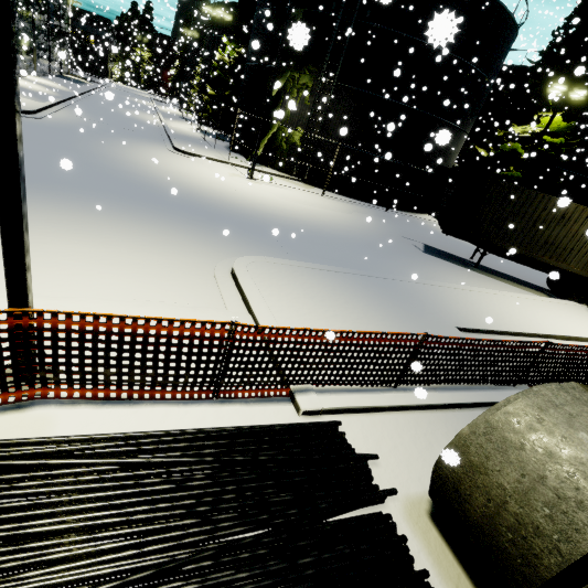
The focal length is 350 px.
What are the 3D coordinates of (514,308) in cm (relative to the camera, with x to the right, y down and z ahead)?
(725, 52, 1220)

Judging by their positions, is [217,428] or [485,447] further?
[217,428]

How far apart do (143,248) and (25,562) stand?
6.83 meters

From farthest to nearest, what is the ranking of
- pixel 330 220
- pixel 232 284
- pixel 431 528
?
pixel 330 220
pixel 232 284
pixel 431 528

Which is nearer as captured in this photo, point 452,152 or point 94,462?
point 94,462

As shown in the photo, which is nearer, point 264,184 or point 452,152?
point 264,184

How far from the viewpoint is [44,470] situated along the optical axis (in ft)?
9.73

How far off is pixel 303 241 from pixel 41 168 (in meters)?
9.06

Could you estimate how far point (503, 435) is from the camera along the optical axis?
10.7 feet

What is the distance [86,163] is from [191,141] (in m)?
14.0

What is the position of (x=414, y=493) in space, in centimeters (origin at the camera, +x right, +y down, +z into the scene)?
(143, 241, 420)

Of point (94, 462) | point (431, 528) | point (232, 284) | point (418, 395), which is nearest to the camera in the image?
point (94, 462)

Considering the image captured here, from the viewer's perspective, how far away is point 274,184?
21.0m

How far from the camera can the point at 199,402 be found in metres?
4.40

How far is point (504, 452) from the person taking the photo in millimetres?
3192

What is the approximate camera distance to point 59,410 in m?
3.65

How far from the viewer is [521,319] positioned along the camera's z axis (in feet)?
37.2

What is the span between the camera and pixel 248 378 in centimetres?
454

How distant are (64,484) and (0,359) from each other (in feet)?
4.59

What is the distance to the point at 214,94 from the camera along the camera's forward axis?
36.8 metres

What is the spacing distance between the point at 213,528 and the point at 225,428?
1.21 m

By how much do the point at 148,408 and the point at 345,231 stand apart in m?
13.5

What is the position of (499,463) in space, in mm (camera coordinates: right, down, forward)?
(1810, 1518, 3174)
